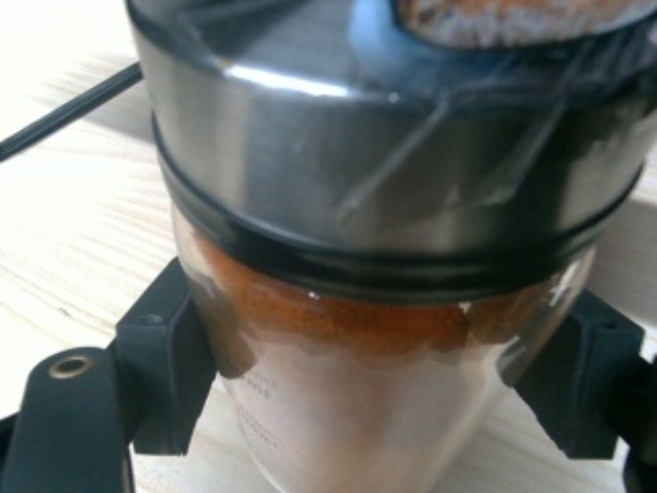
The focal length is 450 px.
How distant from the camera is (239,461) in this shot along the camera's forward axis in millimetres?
171

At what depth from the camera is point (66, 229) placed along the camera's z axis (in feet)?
0.85

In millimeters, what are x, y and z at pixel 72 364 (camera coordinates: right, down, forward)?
(-37, 17, 64)

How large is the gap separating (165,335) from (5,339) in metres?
0.20

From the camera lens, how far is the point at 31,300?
0.23 m

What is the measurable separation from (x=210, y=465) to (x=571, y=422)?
14.0 cm

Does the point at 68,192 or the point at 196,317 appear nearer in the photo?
the point at 196,317

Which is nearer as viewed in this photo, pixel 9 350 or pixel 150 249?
pixel 9 350

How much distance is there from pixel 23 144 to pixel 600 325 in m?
0.36

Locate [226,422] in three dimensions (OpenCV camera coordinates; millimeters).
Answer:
(-41, 72, 180)

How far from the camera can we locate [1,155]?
0.30 metres

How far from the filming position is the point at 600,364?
0.07 metres

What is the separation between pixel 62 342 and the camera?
21.0cm

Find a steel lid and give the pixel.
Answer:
[372, 173]

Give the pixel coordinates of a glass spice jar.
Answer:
[362, 393]

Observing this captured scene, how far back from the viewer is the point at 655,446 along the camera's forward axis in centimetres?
6.4

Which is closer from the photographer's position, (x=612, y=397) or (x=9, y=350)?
(x=612, y=397)

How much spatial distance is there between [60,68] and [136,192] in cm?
19.2

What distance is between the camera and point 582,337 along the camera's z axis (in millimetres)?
72
